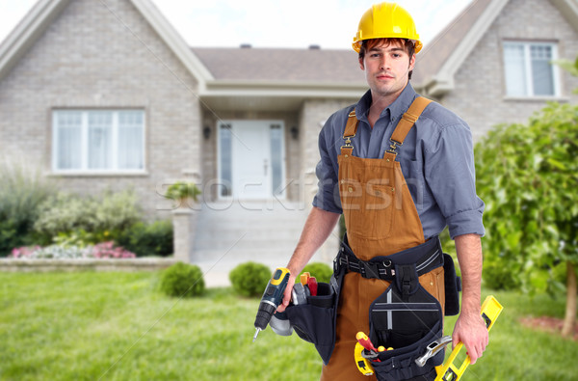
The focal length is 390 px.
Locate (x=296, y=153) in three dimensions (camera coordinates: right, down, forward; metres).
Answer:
(0.17, -0.87, 9.38)

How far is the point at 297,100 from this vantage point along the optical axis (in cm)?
841

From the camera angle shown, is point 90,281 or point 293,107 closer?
point 90,281

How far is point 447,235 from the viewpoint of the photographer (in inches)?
57.1

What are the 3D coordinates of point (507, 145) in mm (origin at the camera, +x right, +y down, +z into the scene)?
(1761, -365, 3176)

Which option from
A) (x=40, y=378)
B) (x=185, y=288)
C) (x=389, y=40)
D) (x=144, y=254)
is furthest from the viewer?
(x=144, y=254)

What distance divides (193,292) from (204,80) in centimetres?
489

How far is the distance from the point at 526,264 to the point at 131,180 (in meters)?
7.72

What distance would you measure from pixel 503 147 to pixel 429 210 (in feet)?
8.10

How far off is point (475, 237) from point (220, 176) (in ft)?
28.3

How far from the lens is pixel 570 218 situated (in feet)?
10.2

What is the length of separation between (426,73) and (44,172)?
27.7 feet

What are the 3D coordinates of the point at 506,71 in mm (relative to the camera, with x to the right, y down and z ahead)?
(4856, -2649, 8797)

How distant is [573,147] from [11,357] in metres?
4.88

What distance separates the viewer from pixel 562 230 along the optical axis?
324 cm

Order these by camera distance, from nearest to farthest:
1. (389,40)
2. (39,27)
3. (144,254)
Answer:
(389,40) → (144,254) → (39,27)

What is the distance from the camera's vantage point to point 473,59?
25.2 ft

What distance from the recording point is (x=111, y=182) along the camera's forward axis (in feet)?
28.4

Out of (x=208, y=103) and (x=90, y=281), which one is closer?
(x=90, y=281)

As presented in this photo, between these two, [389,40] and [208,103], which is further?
[208,103]

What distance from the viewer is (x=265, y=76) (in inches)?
355

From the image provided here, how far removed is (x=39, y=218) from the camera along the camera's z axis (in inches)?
291

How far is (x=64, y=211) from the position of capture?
7461 mm
